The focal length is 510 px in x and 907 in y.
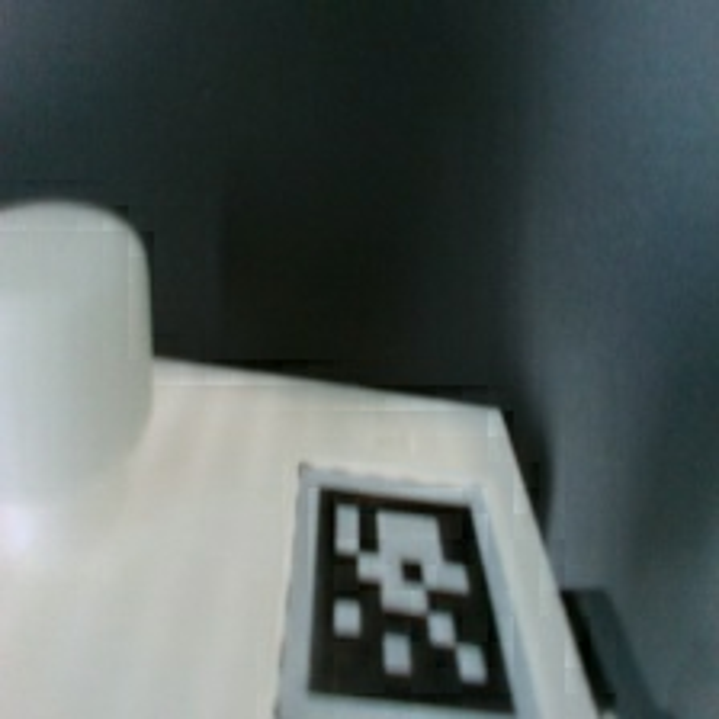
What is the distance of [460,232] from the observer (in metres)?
0.075

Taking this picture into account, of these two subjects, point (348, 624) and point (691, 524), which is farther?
point (691, 524)

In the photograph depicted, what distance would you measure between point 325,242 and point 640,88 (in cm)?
4.6

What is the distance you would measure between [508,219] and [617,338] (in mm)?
21

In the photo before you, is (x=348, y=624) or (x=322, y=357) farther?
(x=322, y=357)

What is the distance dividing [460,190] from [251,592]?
0.140 feet

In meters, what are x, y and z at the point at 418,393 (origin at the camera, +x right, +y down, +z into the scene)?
(0.009, 0.004, 0.080)

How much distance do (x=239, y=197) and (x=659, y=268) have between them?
63 millimetres

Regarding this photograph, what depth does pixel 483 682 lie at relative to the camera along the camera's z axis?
0.049 meters

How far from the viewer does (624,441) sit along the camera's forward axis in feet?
0.274

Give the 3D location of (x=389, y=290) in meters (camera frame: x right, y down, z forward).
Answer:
(0.004, -0.005, 0.076)

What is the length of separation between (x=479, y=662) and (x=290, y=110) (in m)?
0.047

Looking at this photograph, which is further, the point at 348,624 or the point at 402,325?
the point at 402,325

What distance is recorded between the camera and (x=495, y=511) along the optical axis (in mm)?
66

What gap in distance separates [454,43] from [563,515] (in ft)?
0.157

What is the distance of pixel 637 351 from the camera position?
8.0cm

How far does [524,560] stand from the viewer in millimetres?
61

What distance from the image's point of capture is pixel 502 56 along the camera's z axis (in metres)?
0.069

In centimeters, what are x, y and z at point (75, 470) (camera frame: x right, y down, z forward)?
(-2.7, 0.6, 4.8)

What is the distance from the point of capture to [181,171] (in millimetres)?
72

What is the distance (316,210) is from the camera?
73 mm
